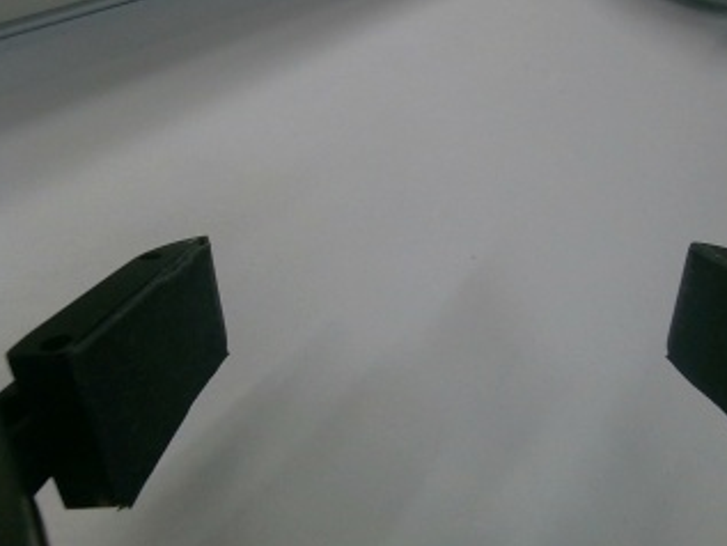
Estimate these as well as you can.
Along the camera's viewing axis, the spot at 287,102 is 7 inches out.
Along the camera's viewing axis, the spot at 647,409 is 5 inches out.
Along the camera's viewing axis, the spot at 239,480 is 5 inches out.
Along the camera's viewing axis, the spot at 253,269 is 6 inches out.
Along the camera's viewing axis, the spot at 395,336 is 5 inches out.
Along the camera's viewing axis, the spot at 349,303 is 6 inches out.
